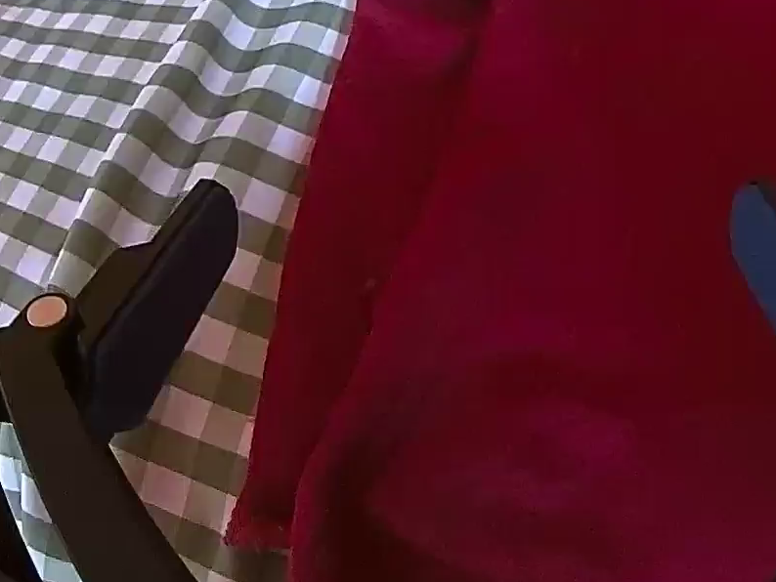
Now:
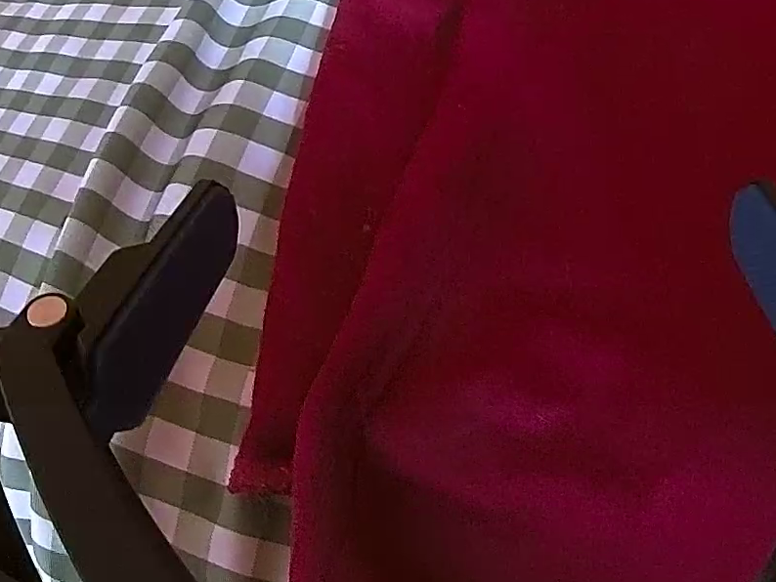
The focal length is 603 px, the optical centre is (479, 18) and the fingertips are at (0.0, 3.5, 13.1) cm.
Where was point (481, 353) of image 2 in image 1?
[490, 421]
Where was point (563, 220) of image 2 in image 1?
[579, 283]
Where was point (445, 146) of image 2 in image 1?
[459, 200]
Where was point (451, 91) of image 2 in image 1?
[466, 139]
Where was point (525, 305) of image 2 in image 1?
[537, 372]
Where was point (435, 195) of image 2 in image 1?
[447, 253]
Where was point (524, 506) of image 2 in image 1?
[528, 573]
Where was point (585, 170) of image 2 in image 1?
[604, 230]
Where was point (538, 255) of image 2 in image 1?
[553, 320]
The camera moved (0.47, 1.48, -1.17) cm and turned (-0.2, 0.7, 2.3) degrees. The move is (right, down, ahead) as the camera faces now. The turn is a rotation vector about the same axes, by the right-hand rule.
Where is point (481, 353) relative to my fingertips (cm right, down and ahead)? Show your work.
In image 1: (490, 421)
Lens distortion: too large to triangulate
Depth ≈ 14.3 cm
Right of the camera ≈ 0.1 cm
Down from the camera ≈ 8.9 cm
From the fingertips = (right, down, depth) - fingertips = (0.1, 8.9, 14.3) - (0.0, 3.5, 13.1) = (0.1, 5.4, 1.2) cm
Between the fingers? no
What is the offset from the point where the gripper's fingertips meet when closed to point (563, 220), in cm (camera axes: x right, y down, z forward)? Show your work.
In image 1: (579, 283)
Lens distortion: too large to triangulate
Depth ≈ 17.1 cm
Right of the camera ≈ 2.5 cm
Down from the camera ≈ 6.0 cm
From the fingertips = (right, down, depth) - fingertips = (2.5, 6.0, 17.1) - (0.0, 3.5, 13.1) = (2.5, 2.5, 4.0) cm
Between the fingers? no
